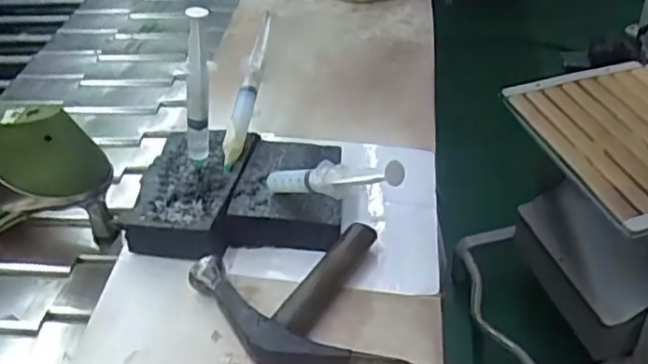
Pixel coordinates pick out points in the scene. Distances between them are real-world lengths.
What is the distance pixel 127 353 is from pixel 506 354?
88.1 cm

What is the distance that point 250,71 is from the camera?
22.43 inches

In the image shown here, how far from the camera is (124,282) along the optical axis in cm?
49.0

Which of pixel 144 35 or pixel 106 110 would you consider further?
pixel 144 35

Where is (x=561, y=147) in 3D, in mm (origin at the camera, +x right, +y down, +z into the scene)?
(375, -55, 1023)

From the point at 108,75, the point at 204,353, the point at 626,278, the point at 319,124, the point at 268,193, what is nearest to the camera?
the point at 204,353

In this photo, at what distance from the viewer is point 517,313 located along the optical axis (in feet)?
4.197

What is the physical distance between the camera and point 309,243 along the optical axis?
1.655 feet

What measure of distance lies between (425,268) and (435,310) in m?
0.041

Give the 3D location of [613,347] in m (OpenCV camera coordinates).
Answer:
(0.497, 0.284, 1.113)

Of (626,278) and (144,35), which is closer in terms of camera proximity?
(144,35)

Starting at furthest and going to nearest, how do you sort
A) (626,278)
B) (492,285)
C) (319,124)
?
(492,285)
(626,278)
(319,124)

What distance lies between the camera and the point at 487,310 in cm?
130.6

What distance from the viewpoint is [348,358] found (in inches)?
16.16

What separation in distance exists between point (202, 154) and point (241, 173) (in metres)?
0.035

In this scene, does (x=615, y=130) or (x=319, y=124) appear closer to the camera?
(x=319, y=124)

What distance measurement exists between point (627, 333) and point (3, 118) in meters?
0.996

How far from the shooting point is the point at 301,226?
19.43 inches

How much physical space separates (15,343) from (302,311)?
0.836 ft

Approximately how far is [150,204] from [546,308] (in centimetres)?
96.0

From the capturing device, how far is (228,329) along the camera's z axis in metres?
0.448

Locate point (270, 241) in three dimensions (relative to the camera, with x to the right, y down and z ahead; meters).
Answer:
(-0.042, 0.046, 0.506)

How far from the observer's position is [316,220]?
490 millimetres
